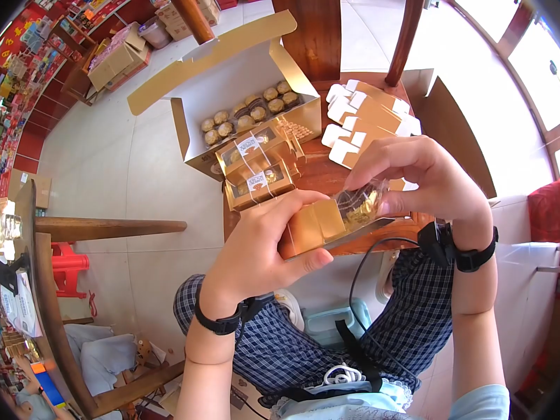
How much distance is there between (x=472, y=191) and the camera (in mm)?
125

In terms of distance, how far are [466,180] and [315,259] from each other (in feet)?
0.48

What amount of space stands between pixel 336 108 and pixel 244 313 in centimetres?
40.6

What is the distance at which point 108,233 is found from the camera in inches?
20.46

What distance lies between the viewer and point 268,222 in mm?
178

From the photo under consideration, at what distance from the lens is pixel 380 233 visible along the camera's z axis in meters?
0.37

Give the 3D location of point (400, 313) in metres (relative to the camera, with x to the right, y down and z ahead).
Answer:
(0.235, 0.199, 0.336)

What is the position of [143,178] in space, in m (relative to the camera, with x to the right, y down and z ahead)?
(-0.752, -0.174, 1.005)

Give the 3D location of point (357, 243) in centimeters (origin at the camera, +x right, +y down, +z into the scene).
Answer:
(14.3, 6.1, 37.8)

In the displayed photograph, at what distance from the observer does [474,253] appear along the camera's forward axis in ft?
0.51

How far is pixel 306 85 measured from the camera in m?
0.28

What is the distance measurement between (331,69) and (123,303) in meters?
1.47

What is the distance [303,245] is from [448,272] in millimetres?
279

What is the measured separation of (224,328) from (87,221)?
1.749 feet

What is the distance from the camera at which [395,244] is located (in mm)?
362

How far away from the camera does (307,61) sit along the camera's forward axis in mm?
364

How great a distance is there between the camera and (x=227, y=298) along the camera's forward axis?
7.41 inches
